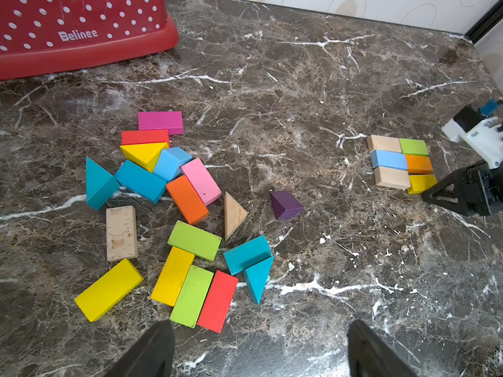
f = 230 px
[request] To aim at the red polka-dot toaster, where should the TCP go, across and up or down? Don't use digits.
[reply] thirty centimetres left; thirteen centimetres up
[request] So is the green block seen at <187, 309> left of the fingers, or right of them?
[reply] left
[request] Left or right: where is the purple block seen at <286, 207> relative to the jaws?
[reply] right
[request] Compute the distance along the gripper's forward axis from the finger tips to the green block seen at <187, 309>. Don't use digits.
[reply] twelve centimetres
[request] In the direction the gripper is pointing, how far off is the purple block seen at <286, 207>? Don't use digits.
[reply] twenty-one centimetres
